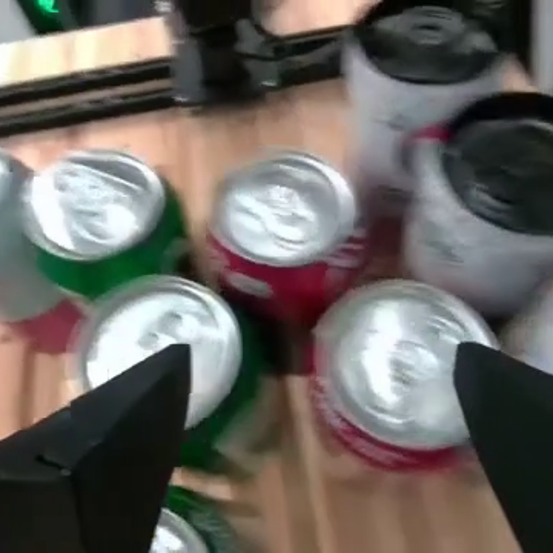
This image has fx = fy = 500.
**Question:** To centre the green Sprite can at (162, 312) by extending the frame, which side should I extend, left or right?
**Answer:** left

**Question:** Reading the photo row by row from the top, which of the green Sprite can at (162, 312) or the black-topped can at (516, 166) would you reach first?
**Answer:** the black-topped can

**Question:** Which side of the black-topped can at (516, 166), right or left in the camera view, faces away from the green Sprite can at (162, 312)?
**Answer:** right

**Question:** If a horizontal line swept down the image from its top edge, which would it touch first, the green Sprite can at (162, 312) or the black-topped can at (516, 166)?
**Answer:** the black-topped can

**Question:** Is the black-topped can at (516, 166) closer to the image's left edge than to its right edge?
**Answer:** no

